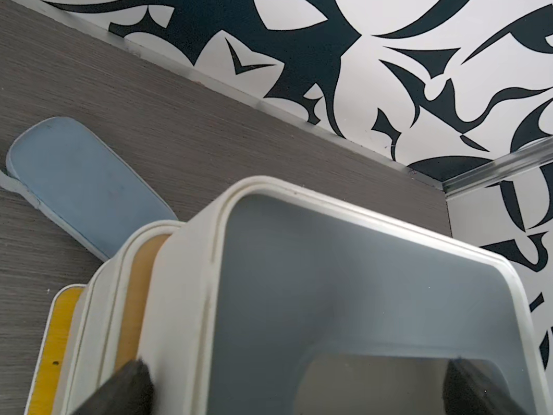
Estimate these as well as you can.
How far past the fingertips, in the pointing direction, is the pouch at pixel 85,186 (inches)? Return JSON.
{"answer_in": 9.7}
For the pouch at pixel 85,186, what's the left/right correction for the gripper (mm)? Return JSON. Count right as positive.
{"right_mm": -205}
